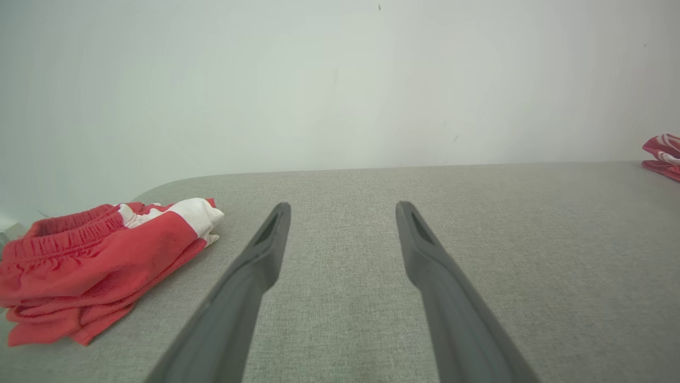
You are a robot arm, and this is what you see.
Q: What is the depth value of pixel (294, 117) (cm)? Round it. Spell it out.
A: fifty-four centimetres
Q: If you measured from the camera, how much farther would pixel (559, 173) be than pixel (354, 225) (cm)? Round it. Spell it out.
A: eleven centimetres
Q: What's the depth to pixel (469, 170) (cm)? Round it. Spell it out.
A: forty-one centimetres
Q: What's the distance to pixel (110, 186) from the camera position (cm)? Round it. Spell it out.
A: sixty-one centimetres
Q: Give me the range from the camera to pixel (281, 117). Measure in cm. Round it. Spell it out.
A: fifty-four centimetres
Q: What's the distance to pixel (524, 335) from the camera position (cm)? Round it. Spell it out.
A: eighteen centimetres
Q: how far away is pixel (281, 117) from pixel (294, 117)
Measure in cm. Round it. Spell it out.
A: three centimetres
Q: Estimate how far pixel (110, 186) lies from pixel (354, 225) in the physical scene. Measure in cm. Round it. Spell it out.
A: sixty-seven centimetres
